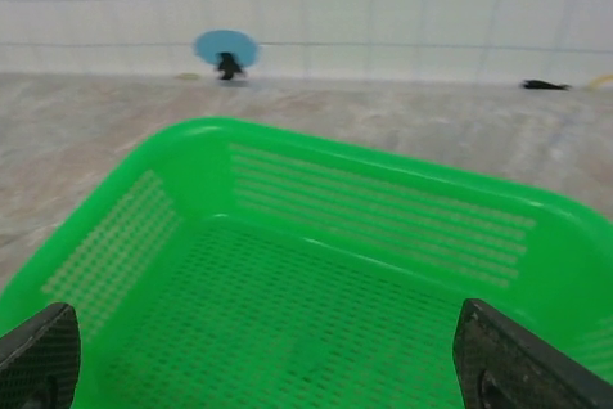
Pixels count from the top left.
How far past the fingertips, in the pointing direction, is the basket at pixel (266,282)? 0.261 m
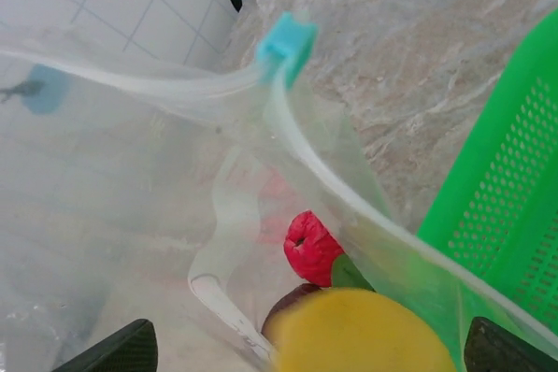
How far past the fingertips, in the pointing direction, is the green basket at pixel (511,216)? 0.173 m
